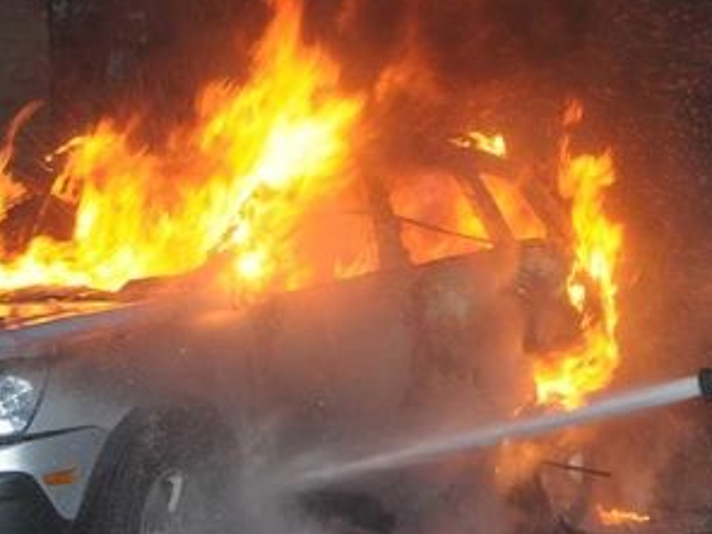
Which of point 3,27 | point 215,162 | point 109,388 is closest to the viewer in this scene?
point 109,388

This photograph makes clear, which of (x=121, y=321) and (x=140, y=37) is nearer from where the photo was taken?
(x=121, y=321)

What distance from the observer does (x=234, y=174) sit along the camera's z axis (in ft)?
26.4

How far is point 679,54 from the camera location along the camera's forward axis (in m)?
10.4

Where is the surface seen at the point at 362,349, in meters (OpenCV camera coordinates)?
(0.02, 0.32, 7.69)

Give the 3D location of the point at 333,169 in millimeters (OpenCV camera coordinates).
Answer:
(-93, -401, 8118)

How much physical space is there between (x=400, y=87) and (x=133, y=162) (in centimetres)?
130

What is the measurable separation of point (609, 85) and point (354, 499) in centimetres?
310

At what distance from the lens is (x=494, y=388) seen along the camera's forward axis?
822cm

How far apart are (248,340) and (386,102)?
1.69 metres

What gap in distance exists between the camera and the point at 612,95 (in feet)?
32.6

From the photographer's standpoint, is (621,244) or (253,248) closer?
(253,248)

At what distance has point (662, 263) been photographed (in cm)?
987

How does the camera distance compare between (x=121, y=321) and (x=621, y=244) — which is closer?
(x=121, y=321)

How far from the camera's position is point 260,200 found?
783 centimetres

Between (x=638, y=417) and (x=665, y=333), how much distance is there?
0.83 metres

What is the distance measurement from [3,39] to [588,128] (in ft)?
31.1

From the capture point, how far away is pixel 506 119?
9181 millimetres

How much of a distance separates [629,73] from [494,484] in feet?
9.40

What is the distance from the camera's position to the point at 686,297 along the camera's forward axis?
10.1 metres

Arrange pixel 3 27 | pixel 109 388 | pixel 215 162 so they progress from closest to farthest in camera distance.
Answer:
pixel 109 388 → pixel 215 162 → pixel 3 27

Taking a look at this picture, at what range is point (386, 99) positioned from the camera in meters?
8.60

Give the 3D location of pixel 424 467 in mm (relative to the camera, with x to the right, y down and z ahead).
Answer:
(274, 798, 7855)
